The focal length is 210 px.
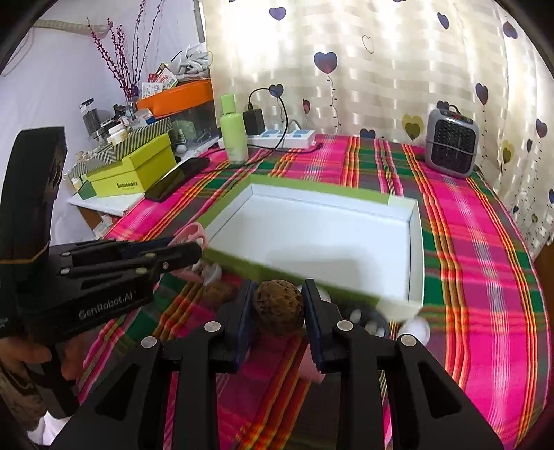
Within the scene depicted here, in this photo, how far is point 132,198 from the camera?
42.4 centimetres

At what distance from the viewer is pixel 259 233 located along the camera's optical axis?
26.4 cm

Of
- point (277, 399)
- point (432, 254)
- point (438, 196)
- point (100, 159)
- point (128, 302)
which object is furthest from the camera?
point (100, 159)

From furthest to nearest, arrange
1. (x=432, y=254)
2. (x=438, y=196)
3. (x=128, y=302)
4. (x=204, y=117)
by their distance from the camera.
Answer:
(x=204, y=117) → (x=438, y=196) → (x=432, y=254) → (x=128, y=302)

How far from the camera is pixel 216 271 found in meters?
0.206

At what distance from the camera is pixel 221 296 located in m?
0.182

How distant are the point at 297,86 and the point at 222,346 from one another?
2.072 ft

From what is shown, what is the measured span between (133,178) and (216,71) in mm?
397

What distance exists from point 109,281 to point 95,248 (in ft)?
0.245

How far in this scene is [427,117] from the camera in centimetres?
39.7

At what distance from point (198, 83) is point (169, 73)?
0.343 feet

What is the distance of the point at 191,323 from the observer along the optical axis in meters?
0.182

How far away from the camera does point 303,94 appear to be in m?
0.509

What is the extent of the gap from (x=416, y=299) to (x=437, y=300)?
1.74 inches

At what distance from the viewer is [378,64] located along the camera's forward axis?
368mm

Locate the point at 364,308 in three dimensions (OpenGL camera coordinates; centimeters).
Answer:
(6.9, -5.9, -14.9)

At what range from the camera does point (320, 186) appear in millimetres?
271

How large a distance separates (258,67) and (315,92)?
193mm

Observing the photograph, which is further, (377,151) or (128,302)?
(377,151)

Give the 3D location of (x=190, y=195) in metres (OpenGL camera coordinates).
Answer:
(-0.157, 0.069, -0.368)

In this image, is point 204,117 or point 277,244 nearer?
point 277,244

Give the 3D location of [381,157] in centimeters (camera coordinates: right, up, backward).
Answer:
(22.6, 15.9, -39.4)

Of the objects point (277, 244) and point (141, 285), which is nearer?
point (141, 285)
